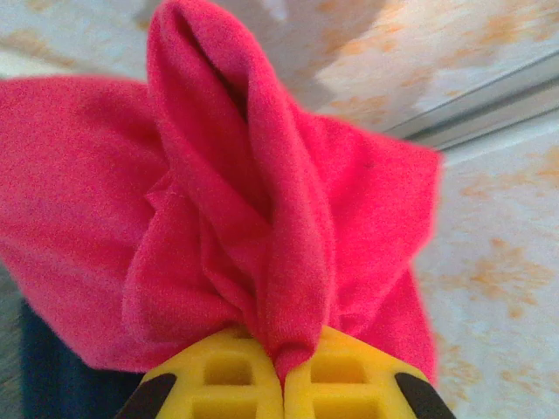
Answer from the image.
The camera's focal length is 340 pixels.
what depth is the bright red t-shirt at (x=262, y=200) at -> About 0.084m.
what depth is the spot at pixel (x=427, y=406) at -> About 0.054m.
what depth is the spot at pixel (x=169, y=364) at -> About 0.067m.
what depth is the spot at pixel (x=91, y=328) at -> About 0.101m.
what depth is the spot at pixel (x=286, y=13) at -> About 0.175m.
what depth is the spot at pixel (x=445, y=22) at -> About 0.189m.
